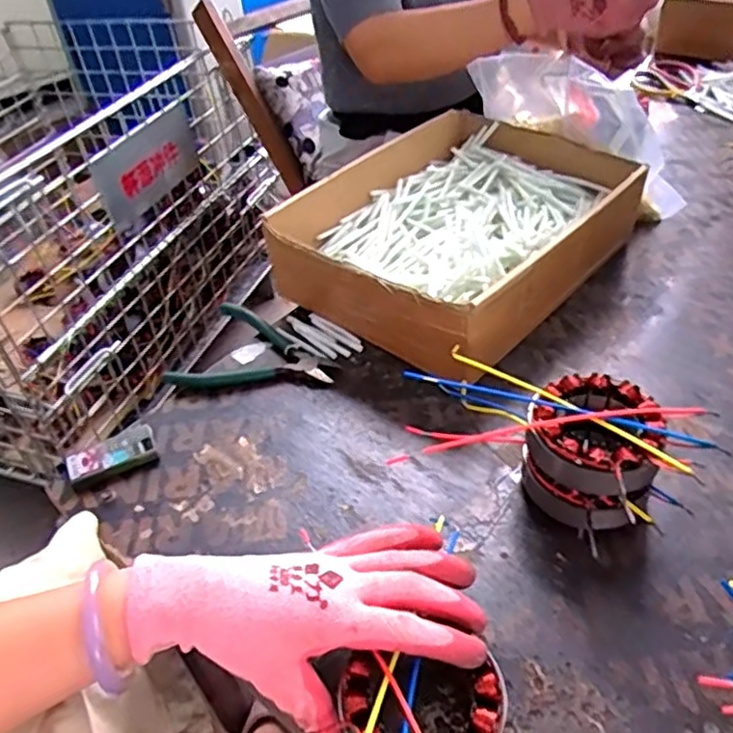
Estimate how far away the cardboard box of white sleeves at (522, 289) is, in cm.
67.5
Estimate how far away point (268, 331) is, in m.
0.595
